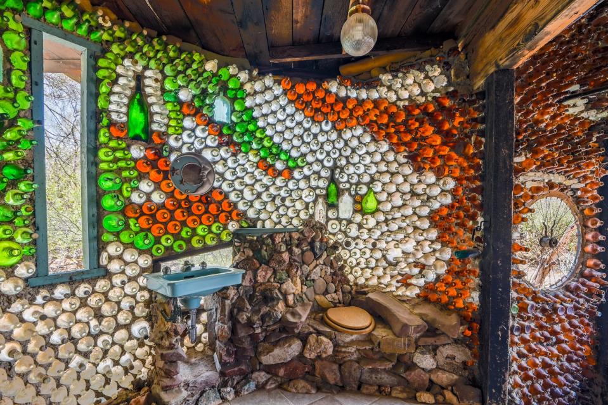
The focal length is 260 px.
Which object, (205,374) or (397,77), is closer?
(205,374)

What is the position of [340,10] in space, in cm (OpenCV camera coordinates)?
(27, -146, 200)

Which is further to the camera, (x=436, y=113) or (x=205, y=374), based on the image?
(x=436, y=113)

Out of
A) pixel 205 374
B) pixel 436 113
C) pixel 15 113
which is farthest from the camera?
pixel 436 113

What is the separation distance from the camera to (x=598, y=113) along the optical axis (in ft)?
8.16

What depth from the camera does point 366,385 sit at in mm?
2279

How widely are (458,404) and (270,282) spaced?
1830 mm

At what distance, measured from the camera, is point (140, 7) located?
1.91 metres

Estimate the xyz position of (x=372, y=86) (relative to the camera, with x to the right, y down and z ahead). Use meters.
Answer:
(0.69, -1.17, 2.65)

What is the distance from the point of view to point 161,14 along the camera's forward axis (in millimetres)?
2004

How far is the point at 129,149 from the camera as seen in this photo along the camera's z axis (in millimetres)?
2039

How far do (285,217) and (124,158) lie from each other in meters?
1.42

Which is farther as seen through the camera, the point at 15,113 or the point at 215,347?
the point at 215,347

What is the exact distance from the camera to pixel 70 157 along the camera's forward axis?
6.51 ft

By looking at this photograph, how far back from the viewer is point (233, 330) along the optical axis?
2270 millimetres

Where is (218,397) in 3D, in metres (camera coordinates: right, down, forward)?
(-0.69, 1.58, 2.13)

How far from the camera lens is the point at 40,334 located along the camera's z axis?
167 centimetres

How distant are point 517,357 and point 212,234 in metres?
3.05

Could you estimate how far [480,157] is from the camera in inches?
93.4

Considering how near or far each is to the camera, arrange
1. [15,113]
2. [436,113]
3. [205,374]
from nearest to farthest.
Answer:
[15,113] → [205,374] → [436,113]

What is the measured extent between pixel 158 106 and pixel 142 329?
1768 millimetres

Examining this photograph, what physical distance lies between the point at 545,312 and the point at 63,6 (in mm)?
4647

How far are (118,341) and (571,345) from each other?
4.09 metres
